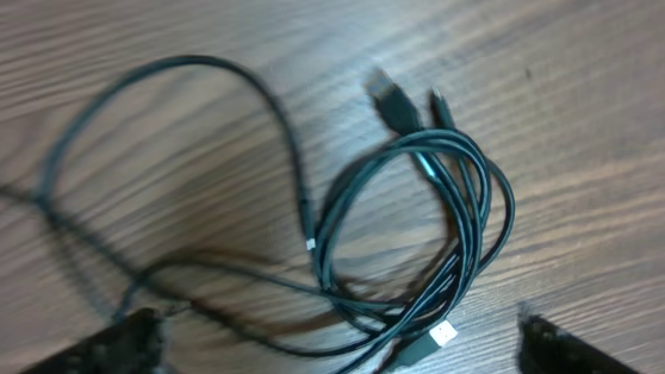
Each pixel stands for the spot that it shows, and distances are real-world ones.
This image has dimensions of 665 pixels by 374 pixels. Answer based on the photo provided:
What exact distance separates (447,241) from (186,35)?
7.46 inches

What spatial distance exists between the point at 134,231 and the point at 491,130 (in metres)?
0.22

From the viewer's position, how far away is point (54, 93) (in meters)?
0.21

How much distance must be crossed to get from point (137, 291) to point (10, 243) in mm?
73

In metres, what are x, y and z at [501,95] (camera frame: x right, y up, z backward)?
(0.099, 0.054, -0.225)

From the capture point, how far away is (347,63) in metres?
0.22

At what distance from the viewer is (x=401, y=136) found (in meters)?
0.22

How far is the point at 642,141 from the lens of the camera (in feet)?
0.76

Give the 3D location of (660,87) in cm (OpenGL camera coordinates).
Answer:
(20.1, 6.1, -23.0)

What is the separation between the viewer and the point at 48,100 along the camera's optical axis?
214mm

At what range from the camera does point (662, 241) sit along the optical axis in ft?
0.79

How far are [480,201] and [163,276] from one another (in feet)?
0.63

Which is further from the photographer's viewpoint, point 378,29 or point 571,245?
point 571,245

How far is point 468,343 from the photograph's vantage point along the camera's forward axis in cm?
24.2

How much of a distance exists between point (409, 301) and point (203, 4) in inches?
8.16

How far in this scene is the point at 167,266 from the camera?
22.7cm

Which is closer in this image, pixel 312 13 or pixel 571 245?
pixel 312 13

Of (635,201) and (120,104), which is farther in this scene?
(635,201)

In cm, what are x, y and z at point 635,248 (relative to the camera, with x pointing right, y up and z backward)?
(19.6, -4.0, -24.1)

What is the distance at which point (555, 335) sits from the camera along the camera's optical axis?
0.08 metres

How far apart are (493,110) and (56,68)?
0.801 ft
